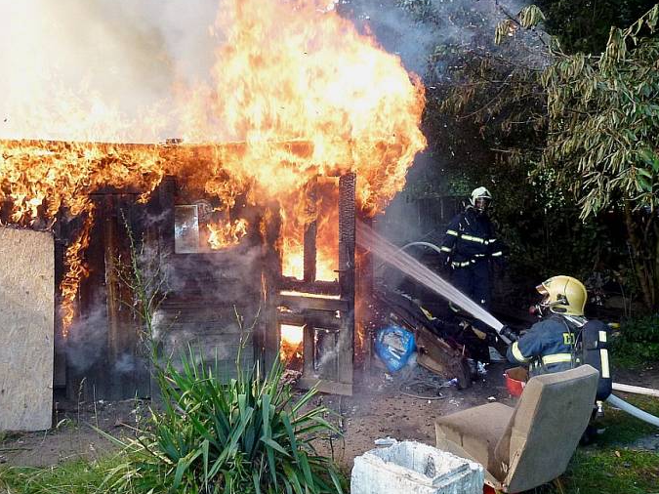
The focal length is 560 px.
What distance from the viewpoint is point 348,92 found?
6.83m

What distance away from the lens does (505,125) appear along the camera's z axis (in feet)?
27.2

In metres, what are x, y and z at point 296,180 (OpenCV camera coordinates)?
(-0.39, -0.80, 6.62)

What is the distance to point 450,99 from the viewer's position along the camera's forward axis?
8.34 m

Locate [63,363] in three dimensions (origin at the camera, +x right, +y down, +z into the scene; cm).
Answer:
(-291, 128, 622)

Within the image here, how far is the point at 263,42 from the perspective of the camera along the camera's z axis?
22.5 ft

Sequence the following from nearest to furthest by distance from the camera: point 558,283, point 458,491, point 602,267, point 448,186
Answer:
point 458,491 → point 558,283 → point 602,267 → point 448,186

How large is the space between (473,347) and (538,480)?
3931 mm

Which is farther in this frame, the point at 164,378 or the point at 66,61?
the point at 66,61

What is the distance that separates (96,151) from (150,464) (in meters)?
3.63

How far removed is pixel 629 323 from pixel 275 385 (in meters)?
6.99

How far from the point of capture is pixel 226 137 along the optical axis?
707 centimetres

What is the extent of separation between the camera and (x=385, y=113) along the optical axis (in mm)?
6964

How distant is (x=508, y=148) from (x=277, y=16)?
176 inches

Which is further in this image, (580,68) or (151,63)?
(151,63)

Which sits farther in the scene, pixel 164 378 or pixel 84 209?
pixel 84 209

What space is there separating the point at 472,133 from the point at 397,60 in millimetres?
3461

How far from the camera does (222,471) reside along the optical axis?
11.9 ft

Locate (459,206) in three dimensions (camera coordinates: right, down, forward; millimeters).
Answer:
(3089, -966, 13212)

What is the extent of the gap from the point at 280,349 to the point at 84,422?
2220 mm

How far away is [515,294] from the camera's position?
11.1 metres

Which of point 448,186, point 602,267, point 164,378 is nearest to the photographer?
point 164,378

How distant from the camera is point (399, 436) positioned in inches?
218
